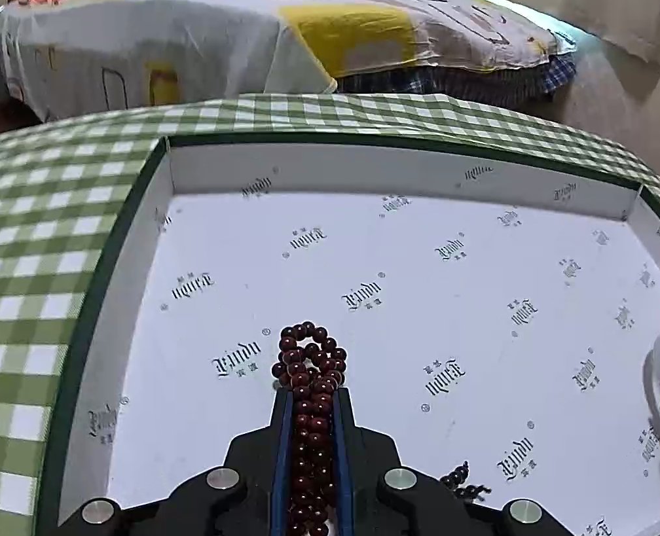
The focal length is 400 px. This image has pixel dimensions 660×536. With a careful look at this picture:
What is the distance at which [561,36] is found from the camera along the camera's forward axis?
1.17m

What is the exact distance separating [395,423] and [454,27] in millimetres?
691

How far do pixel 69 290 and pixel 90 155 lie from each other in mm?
133

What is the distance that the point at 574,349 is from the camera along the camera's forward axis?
0.16 meters

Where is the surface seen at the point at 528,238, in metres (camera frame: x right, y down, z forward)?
(0.116, -0.019, 0.217)

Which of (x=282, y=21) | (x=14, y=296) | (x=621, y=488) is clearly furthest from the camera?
(x=282, y=21)

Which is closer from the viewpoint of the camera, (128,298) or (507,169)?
(128,298)

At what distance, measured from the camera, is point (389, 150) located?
0.697 ft

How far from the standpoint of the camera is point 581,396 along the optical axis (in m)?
0.14

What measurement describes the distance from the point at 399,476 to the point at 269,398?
2.72 inches

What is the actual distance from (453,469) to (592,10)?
1667 millimetres

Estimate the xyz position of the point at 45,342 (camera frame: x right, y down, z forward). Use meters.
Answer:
(-0.119, 0.029, 0.136)

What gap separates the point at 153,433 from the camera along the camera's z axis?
11.7 cm

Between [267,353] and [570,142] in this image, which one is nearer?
[267,353]

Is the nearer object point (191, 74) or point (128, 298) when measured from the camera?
point (128, 298)

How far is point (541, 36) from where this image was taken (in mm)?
1035

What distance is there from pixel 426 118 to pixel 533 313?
263 millimetres

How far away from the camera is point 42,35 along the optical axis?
75.1 centimetres

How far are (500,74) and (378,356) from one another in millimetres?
877

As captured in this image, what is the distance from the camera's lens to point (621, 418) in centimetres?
13.5

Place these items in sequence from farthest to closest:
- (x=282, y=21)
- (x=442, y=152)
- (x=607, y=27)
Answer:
(x=607, y=27)
(x=282, y=21)
(x=442, y=152)

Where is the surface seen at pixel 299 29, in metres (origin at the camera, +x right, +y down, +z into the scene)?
(-0.028, -0.239, 0.351)

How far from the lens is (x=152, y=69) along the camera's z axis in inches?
19.43
